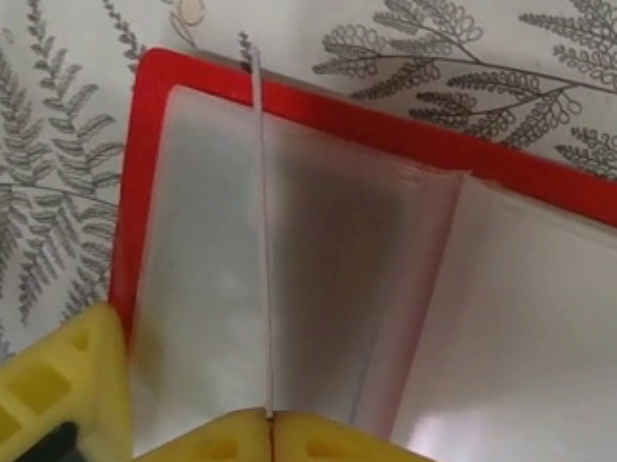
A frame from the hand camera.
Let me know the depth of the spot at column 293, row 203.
approximately 14 centimeters
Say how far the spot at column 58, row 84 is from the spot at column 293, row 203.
approximately 8 centimeters
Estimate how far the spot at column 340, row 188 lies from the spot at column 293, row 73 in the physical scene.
approximately 3 centimeters
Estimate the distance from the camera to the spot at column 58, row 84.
approximately 19 centimeters
